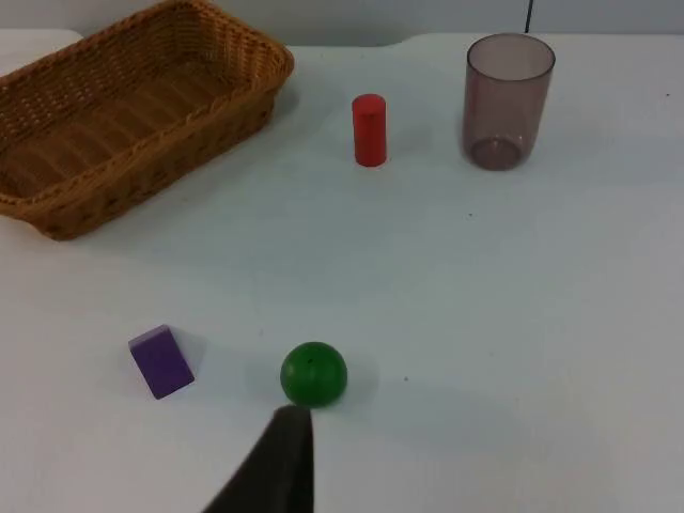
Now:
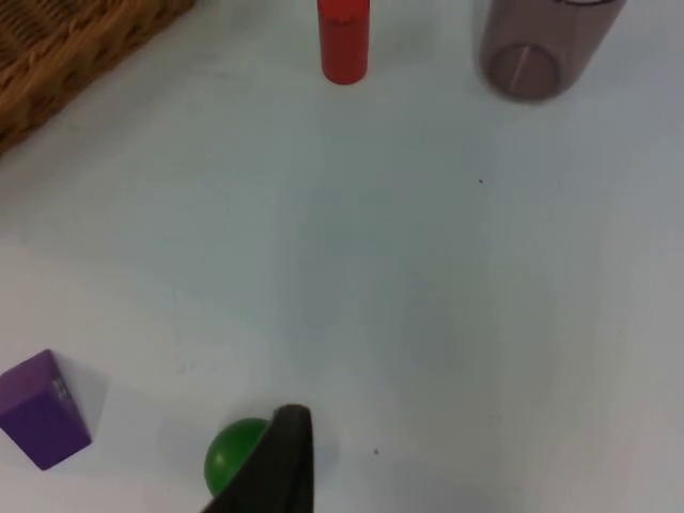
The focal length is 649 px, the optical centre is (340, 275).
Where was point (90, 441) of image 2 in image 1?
[193, 379]
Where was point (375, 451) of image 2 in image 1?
[405, 378]
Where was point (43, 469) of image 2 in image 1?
[158, 398]
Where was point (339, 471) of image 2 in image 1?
[379, 392]
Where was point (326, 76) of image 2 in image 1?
[358, 162]
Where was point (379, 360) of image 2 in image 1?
[405, 322]
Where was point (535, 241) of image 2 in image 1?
[514, 247]
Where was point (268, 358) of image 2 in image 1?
[323, 324]
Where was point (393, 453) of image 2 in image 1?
[419, 379]
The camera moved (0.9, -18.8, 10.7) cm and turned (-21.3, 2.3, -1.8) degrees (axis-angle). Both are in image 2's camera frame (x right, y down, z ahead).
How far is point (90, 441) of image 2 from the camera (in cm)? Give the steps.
Same point in image 1: (193, 379)
Lens distortion: small
With the camera's turn undone = (193, 379) rotated by (21.3, -2.3, 1.8) degrees = (164, 129)
Parallax in y = 129 − 441 = -312 px
Pixels from centre = 129 − 275 = -146 px
Depth = (focal length × move down − pixels from centre × move ahead) / parallax = (649 × (-18.8) − (-146) × 10.7) / (-312) = (-12201.2 − (-1562.2)) / (-312) = -10639 / (-312) = 34.1 cm
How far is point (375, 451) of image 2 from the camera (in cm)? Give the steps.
Same point in image 1: (405, 378)
Lens distortion: small
With the camera's turn undone = (405, 378) rotated by (21.3, -2.3, 1.8) degrees = (380, 135)
Parallax in y = 135 − 451 = -316 px
Pixels from centre = 135 − 275 = -140 px
Depth = (focal length × move down − pixels from centre × move ahead) / parallax = (649 × (-18.8) − (-140) × 10.7) / (-316) = (-12201.2 − (-1498)) / (-316) = -10703.2 / (-316) = 33.9 cm
